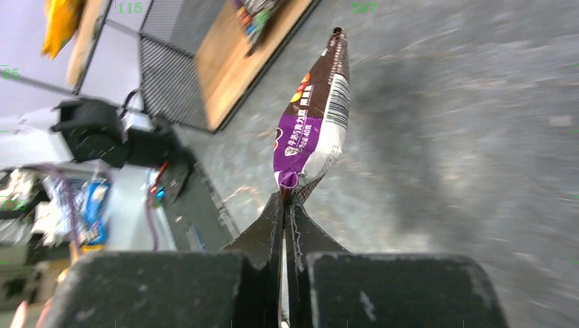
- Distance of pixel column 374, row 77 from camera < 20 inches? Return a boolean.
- true
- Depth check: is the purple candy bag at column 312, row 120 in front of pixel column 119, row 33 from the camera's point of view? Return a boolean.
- true
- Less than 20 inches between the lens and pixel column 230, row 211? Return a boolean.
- true
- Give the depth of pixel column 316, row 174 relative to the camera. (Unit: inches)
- about 5.5 inches
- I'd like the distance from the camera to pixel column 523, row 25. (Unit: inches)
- about 6.3 inches
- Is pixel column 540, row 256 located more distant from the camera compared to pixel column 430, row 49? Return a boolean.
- false
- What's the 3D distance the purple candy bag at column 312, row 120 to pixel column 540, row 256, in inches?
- about 5.1 inches
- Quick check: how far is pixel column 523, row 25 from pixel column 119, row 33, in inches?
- about 28.2 inches
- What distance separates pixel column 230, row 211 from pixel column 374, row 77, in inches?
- about 8.3 inches
